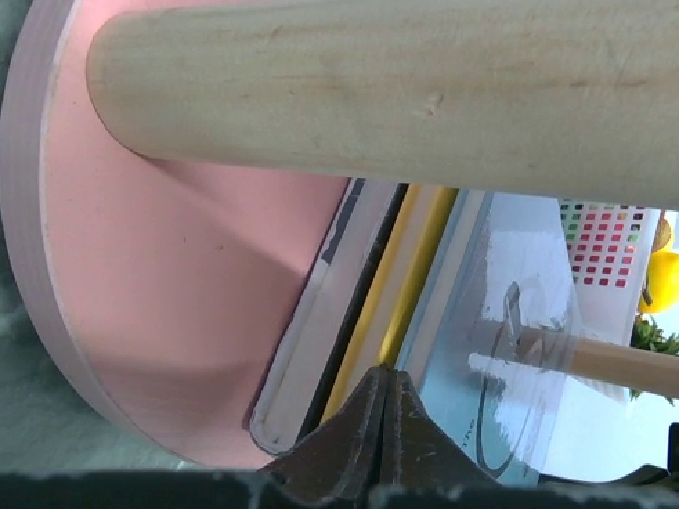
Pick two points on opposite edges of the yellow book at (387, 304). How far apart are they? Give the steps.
Physical size ≈ 1.5 cm
Opposite edges: (367, 297), (411, 313)
Size in the image = √((411 - 367)² + (313 - 297)²) = 47 px
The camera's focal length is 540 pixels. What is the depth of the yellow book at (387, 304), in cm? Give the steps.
Distance from the camera = focal length × physical size / size in the image = 540 × 1.5 / 47 = 17.2 cm
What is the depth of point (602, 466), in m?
0.835
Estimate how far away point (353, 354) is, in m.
0.163
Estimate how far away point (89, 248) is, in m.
0.115
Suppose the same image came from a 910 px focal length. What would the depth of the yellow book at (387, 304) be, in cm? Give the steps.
Distance from the camera = focal length × physical size / size in the image = 910 × 1.5 / 47 = 29.0 cm
